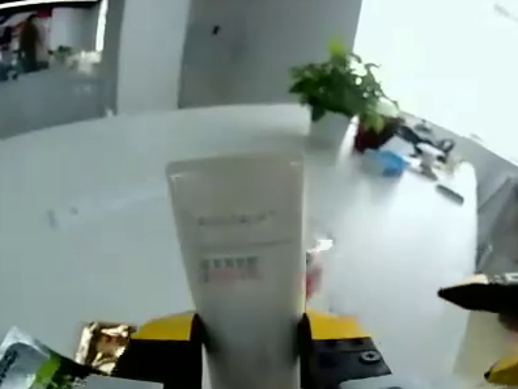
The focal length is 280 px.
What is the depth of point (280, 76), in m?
2.478
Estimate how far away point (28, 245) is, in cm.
33.0
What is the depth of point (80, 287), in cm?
29.6
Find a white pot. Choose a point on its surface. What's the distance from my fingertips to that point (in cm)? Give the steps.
Where the fingertips would meet: pixel (233, 302), depth: about 12.4 cm
White pot: pixel (330, 131), depth: about 89.5 cm
Forward = object depth - fingertip depth = 89.5 - 12.4 = 77.1 cm
Right of the fingertips: about 31.5 cm
Down from the fingertips: about -26.7 cm
Distance = sqrt(forward^2 + right^2 + down^2) = sqrt(77.1^2 + 31.5^2 + (-26.7)^2) = 87.5 cm
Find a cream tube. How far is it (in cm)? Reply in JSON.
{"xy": [236, 206], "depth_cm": 8.1}
